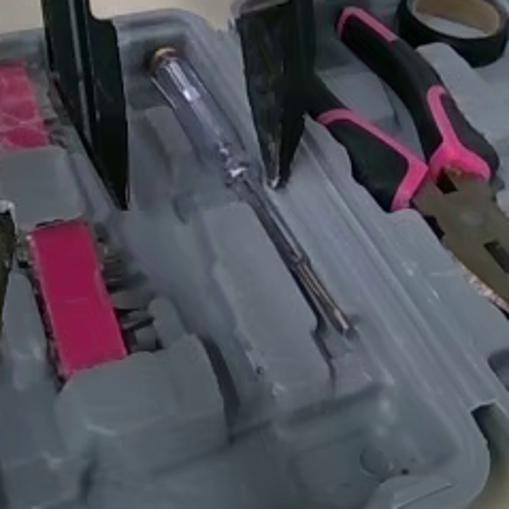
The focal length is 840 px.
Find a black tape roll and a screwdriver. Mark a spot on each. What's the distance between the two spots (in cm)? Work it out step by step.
Black tape roll: at (463, 7), depth ≈ 32.4 cm
Screwdriver: at (216, 143), depth ≈ 26.7 cm
Gap in the image plane ≈ 11.0 cm
Depth gap = 32.4 − 26.7 = 5.7 cm
Straight-line distance = √(gap in the image plane² + depth gap²) = √(11.0² + 5.7²) = 12.4 cm
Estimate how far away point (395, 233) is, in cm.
23.8
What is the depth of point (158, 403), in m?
0.198
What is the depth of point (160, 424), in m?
0.195
